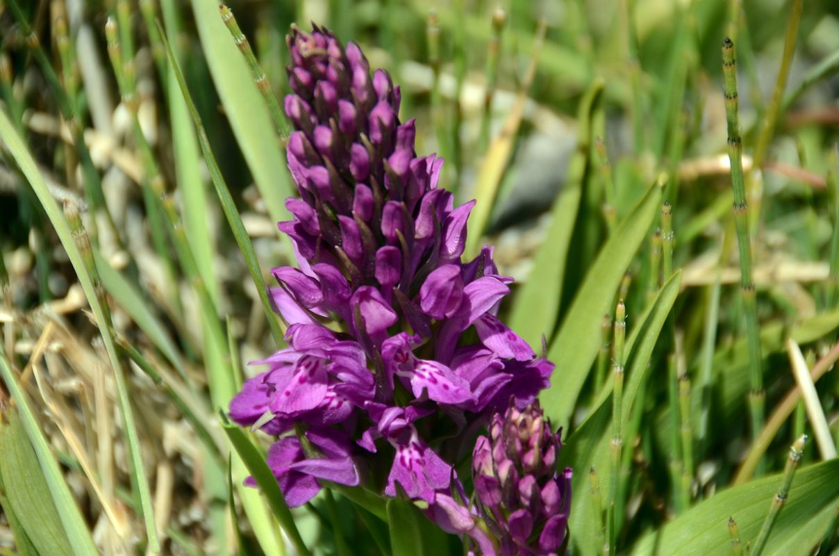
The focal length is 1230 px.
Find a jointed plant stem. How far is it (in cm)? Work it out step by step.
Position in the image: (742, 240)
Edges: (726, 39), (759, 472)
Span in pixels = √((759 − 726)² + (472 − 39)²) = 434 px
Real span ≈ 9.1 cm
Depth = focal length × real span ÷ span in pixels = 1230 × 9.1 ÷ 434 = 25.8 cm
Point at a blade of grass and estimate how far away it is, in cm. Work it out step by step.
Position in the image: (226, 201)
Edges: (158, 28), (279, 342)
Span in pixels = √((279 − 158)² + (342 − 28)²) = 337 px
Real span ≈ 6.7 cm
Depth = focal length × real span ÷ span in pixels = 1230 × 6.7 ÷ 337 = 24.5 cm
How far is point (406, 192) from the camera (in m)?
0.229
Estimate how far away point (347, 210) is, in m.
0.228
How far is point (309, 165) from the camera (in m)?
0.227
